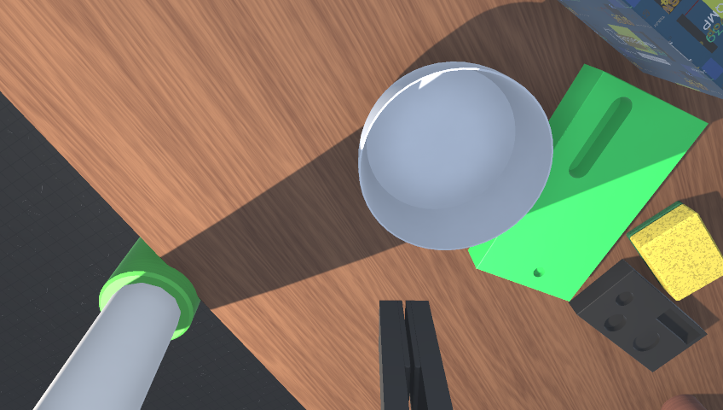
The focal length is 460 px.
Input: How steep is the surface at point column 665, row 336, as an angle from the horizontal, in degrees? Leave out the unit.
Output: 0
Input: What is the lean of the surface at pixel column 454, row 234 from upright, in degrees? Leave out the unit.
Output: 4
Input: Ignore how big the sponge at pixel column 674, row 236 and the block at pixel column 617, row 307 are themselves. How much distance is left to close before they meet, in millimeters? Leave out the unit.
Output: 5
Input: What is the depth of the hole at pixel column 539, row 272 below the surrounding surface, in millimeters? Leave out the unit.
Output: 5
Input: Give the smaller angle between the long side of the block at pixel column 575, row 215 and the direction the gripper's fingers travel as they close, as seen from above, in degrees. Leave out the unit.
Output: 66
